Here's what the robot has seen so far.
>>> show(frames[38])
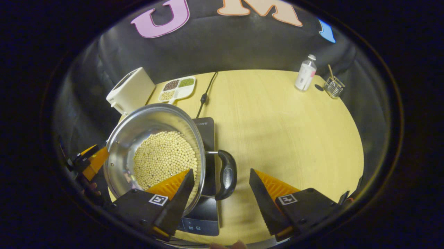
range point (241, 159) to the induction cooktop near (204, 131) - 122 millimeters.
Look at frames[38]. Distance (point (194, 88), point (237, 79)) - 186 millimeters.
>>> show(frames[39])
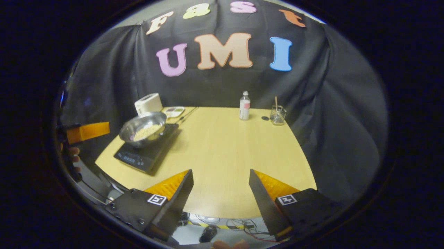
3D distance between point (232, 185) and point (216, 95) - 688 millimeters.
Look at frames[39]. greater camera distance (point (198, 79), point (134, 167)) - Point (198, 79).
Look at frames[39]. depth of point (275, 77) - 638 millimeters.
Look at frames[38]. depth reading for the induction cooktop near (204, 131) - 248 millimeters.
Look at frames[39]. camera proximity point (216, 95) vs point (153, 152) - Point (153, 152).
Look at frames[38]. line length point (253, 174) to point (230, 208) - 163 millimeters.
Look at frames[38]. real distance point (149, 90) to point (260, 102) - 495 millimeters.
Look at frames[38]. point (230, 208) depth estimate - 201 millimeters.
